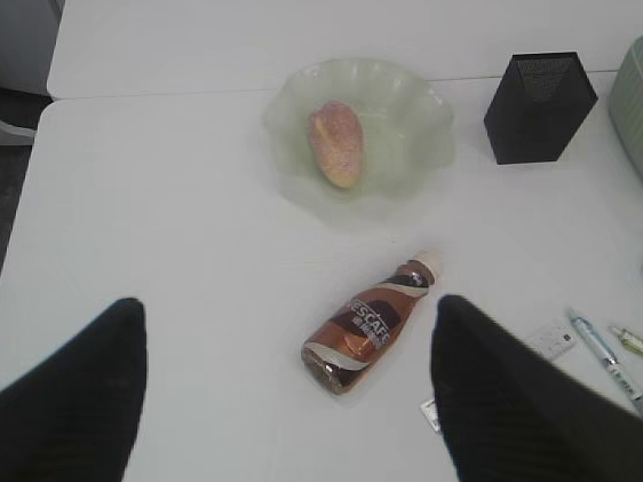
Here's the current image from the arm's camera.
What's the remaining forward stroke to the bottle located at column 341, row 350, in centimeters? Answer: 31.1 cm
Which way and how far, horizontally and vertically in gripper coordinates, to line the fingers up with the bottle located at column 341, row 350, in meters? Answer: 0.051 m to the right, 0.238 m down
